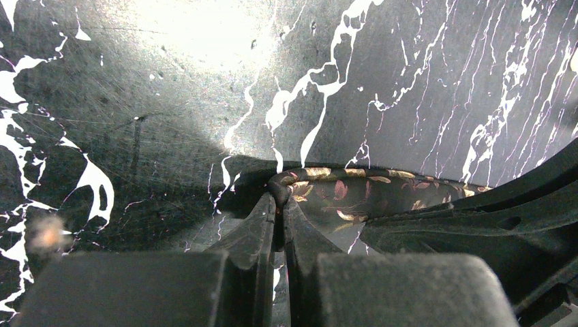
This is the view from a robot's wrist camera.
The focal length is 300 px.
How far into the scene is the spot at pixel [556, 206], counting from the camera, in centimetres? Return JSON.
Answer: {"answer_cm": 12.0}
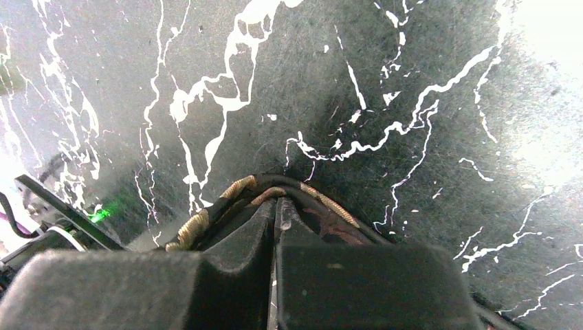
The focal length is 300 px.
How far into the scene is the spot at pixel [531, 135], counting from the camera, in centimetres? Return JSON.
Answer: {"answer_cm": 9.4}
